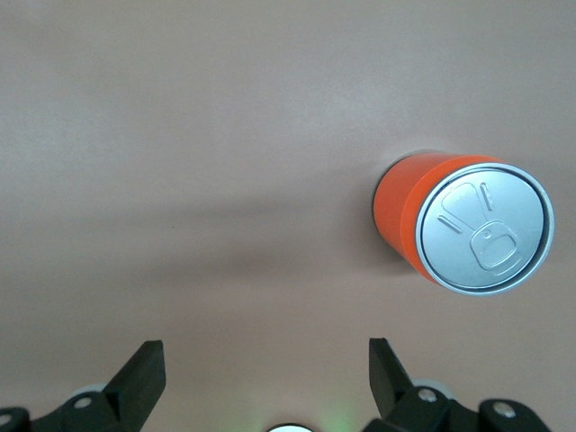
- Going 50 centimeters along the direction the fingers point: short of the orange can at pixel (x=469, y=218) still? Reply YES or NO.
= NO
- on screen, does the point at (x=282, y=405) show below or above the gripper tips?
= below
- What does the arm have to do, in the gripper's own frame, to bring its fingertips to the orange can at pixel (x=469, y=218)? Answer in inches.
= 8.9 right, 1.2 up and 9.9 forward
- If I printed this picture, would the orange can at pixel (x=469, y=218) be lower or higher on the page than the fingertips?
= higher
